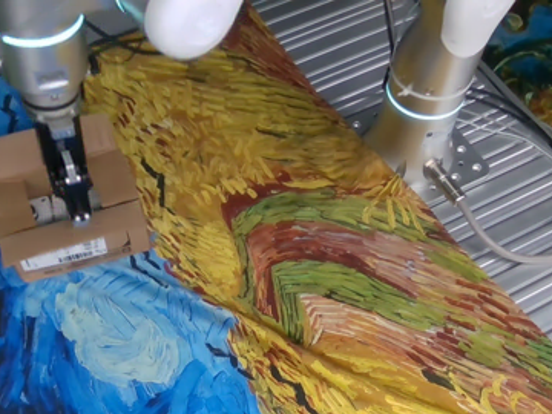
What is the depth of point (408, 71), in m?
1.041
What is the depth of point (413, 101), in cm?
107.6
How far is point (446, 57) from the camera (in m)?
0.986
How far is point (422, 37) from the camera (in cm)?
98.7
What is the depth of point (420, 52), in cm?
100.3
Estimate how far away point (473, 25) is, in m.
0.927
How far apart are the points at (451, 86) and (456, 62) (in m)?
0.050
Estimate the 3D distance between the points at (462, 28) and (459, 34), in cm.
1.3
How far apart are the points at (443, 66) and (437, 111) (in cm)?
9.2
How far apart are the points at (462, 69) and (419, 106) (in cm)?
8.8
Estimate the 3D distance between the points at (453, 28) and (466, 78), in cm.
12.5
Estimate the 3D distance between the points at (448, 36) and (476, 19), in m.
0.043
